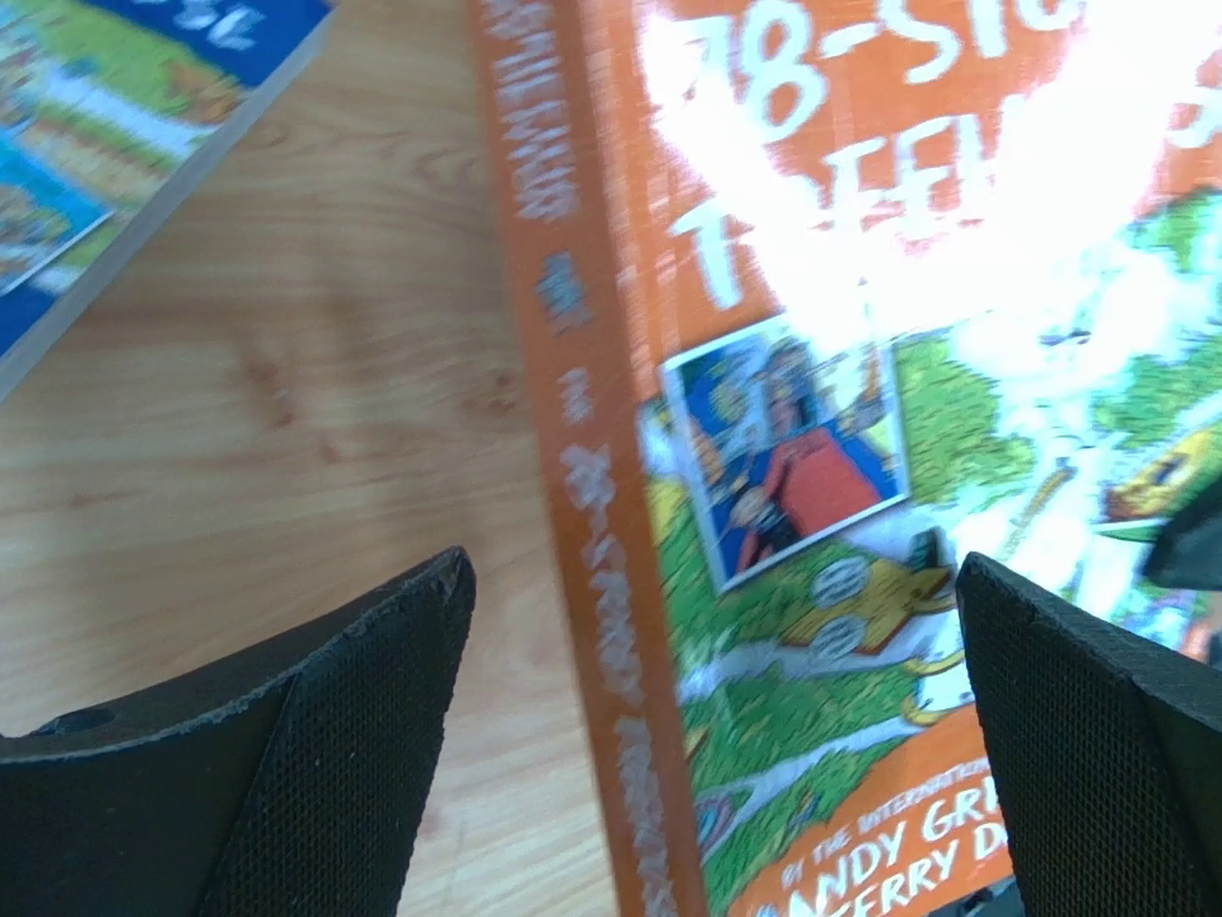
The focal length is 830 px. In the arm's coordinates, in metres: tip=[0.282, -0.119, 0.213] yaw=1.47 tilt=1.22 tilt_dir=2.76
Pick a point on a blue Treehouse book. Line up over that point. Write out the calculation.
Blue Treehouse book: pixel (5, 172)
Where the gripper would land: (383, 623)
Error right in the picture ≈ -0.129 m
Error up in the picture ≈ 0.122 m
Picture right, in the arm's axes = (cos(yaw), sin(yaw)) = (cos(1.47), sin(1.47)) = (0.101, 0.995)
Picture up, in the arm's axes = (-sin(yaw), cos(yaw)) = (-0.995, 0.101)
Move = error right · picture right + error up · picture up = -0.129 · (0.101, 0.995) + 0.122 · (-0.995, 0.101) = (-0.134, -0.116) m
Goal = tip + move = (0.282, -0.119) + (-0.134, -0.116) = (0.148, -0.235) m
Distance to move = √((-0.134)² + (-0.116)²) = 0.177 m
Already lined up (within 0.02 m)? 0.177 ≥ 0.02, so no
